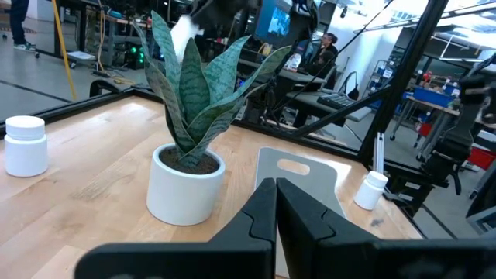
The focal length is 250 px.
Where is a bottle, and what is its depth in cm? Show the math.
Position in the image: (26, 147)
Opposite edges: (26, 116), (26, 176)
Apparent size = 176 - 116 = 60 px
Actual size ~ 7.6 cm
Depth = focal length * actual size / apparent size = 250 * 7.6 / 60 = 31.7 cm
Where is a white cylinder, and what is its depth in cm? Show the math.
Position in the image: (183, 193)
Opposite edges: (149, 179), (218, 192)
Apparent size = sqrt((218 - 149)**2 + (192 - 179)**2) = 70 px
Actual size ~ 8.8 cm
Depth = focal length * actual size / apparent size = 250 * 8.8 / 70 = 31.4 cm
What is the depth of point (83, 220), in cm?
28.4
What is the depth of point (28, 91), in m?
2.354
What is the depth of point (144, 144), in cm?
49.1
